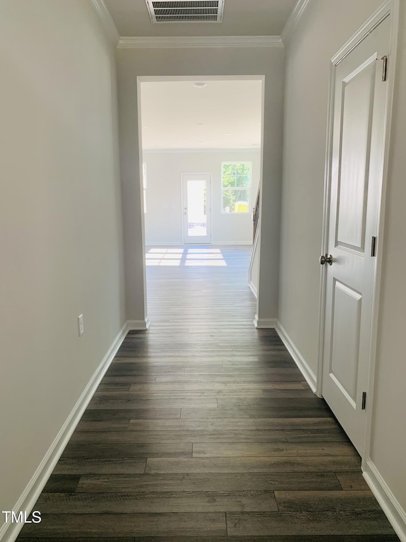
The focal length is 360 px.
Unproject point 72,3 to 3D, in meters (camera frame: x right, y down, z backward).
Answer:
(-0.78, -1.61, -2.17)

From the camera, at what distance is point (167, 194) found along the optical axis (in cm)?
1093

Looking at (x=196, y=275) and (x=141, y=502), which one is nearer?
(x=141, y=502)

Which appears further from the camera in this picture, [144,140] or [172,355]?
[144,140]

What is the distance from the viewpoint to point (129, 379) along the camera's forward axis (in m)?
2.72

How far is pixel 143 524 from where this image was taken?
1471mm

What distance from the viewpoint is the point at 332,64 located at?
2.14 metres

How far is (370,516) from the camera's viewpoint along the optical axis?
150cm

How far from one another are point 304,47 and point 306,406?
258 cm

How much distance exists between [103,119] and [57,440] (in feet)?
7.56

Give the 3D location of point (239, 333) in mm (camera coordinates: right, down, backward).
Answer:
(371, 632, -3672)

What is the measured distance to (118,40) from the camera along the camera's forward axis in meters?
3.24

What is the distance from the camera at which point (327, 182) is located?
87.7 inches

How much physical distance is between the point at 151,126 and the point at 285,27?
4.47 meters

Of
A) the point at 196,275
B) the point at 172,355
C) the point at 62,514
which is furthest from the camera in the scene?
the point at 196,275

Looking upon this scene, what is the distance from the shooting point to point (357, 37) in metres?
1.78

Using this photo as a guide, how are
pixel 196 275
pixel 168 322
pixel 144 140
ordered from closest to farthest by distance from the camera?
pixel 168 322, pixel 196 275, pixel 144 140

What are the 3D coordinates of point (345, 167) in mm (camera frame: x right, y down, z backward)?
(775, -563, -1966)

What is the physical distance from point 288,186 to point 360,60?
153 centimetres

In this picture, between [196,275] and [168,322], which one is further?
[196,275]

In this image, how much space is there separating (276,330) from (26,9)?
3.18m

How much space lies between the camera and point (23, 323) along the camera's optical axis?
60.5 inches

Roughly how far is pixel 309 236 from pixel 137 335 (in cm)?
197
